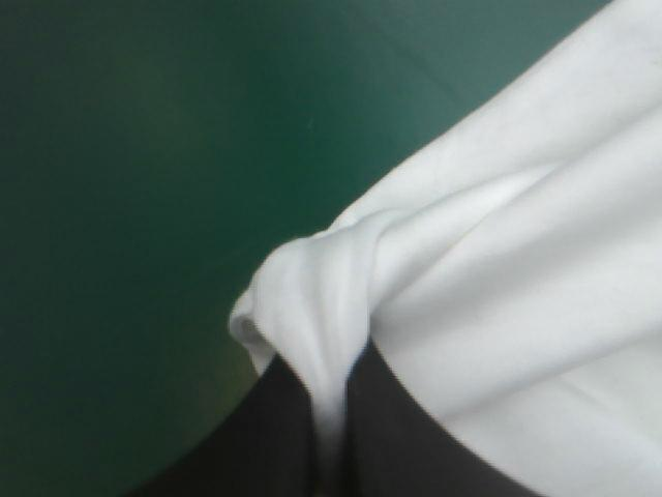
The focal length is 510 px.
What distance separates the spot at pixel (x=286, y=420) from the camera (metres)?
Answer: 0.076 metres or so.
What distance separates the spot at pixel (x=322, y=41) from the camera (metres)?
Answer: 0.166 metres or so.
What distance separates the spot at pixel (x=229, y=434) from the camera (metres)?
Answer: 0.073 metres or so.
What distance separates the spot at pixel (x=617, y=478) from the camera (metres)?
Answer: 0.131 metres or so.
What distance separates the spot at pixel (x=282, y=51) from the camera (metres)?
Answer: 0.169 metres or so.
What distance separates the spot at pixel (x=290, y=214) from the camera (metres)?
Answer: 0.168 metres or so.
